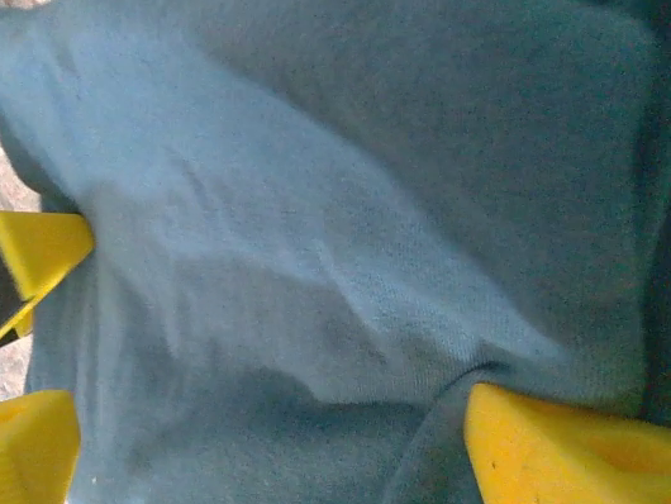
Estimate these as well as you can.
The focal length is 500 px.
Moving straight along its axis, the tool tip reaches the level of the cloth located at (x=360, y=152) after 1.1 in.
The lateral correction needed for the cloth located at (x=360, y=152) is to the right.
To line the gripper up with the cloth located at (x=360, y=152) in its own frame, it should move 0.7 in to the right and 1.7 in up.
